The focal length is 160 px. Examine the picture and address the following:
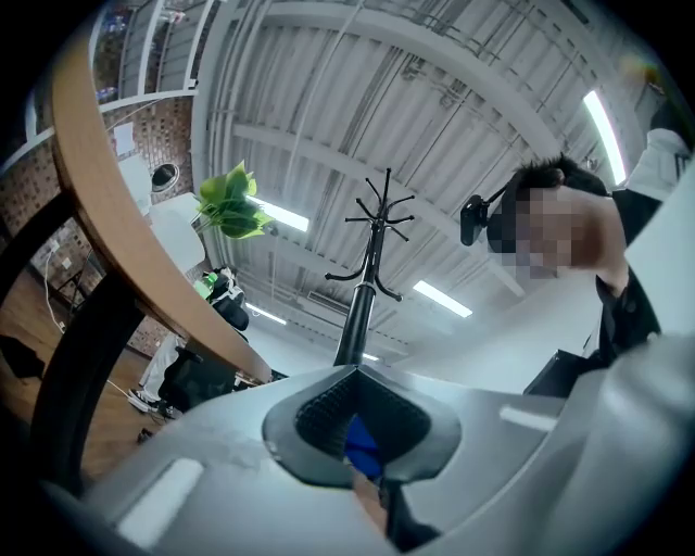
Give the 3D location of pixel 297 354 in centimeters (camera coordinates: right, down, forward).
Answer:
(-178.0, 217.0, 458.8)

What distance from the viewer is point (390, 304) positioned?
10.255 ft

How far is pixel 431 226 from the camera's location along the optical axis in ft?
7.101

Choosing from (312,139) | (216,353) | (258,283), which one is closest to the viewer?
(216,353)

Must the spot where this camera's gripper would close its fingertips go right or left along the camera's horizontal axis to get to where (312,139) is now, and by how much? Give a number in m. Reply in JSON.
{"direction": "left", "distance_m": 0.559}

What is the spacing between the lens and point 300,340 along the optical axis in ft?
15.904

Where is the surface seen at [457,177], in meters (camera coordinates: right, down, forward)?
(1.263, -1.314, 1.624)

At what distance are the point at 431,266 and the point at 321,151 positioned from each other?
7.687ft

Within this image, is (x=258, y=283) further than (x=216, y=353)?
Yes

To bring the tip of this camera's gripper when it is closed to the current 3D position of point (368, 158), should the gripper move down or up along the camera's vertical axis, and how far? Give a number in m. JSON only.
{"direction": "up", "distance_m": 1.597}

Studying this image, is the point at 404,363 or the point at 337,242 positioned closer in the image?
the point at 337,242

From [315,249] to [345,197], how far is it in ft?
3.719

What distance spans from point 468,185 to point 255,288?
15.078 feet

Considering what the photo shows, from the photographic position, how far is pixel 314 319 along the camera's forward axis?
424.4 cm

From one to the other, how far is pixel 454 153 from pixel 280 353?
18.990 ft

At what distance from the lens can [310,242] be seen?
9.224ft

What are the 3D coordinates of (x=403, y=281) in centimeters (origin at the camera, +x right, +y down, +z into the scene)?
(89.9, -2.9, 300.7)

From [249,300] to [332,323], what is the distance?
9.344 feet

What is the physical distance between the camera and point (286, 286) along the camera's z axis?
3.809m

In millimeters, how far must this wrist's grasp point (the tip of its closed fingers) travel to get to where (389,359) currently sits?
5792

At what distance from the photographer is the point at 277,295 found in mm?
3691

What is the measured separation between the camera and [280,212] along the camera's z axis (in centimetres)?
181.8

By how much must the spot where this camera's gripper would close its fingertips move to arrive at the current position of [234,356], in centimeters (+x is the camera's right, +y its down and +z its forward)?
(-11.9, 1.4, 1.2)

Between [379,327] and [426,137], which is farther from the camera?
[379,327]

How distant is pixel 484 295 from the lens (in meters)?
2.771

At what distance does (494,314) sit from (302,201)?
13.326ft

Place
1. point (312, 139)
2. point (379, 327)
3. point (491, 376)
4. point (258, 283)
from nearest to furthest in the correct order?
point (312, 139)
point (491, 376)
point (258, 283)
point (379, 327)
